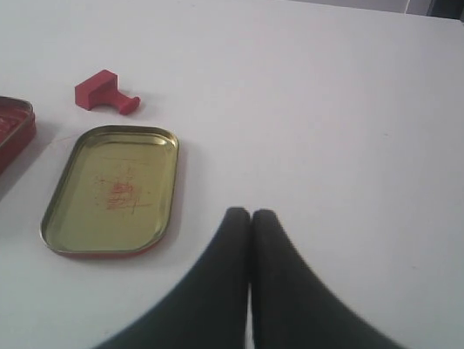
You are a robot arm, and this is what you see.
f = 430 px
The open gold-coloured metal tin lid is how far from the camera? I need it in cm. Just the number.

34.6

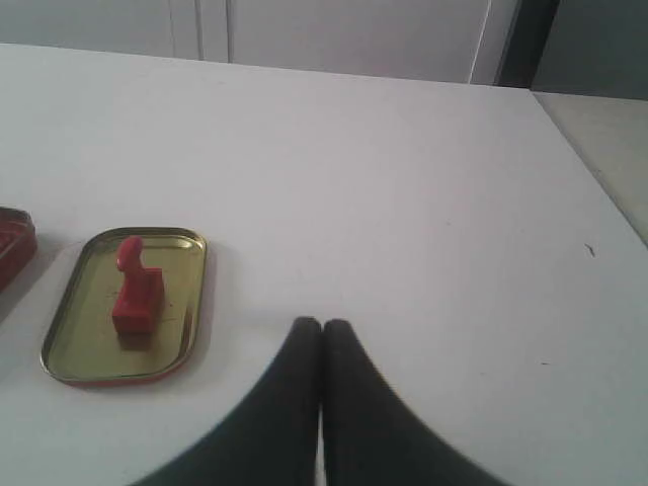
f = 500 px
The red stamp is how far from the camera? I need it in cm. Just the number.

31.9

